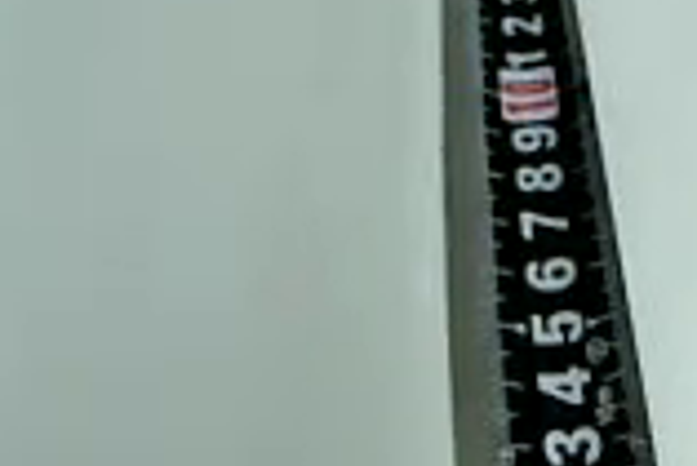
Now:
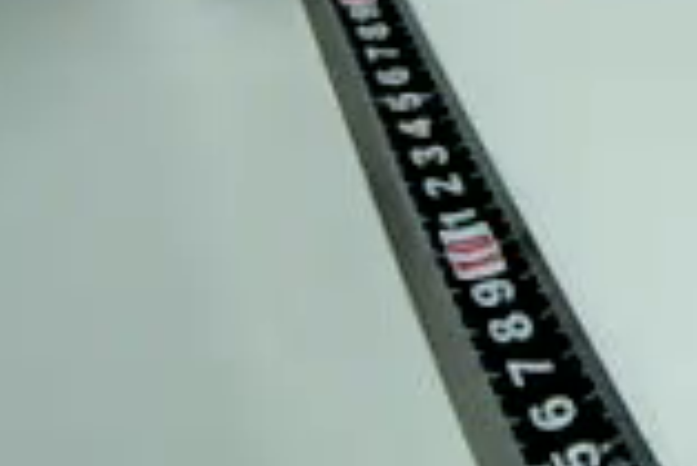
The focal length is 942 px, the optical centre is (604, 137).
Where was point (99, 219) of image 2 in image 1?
[167, 39]
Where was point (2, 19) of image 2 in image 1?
out of view
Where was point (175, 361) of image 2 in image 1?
[188, 210]
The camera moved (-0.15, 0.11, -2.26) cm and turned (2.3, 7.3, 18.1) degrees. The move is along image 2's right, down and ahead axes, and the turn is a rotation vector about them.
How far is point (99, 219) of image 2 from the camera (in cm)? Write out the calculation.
In image 1: (167, 39)
Lens distortion: too large to triangulate
Depth by eye ≈ 21.1 cm
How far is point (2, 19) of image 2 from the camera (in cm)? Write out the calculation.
In image 1: out of view, so can't triangulate
Depth by eye ≈ 27.5 cm
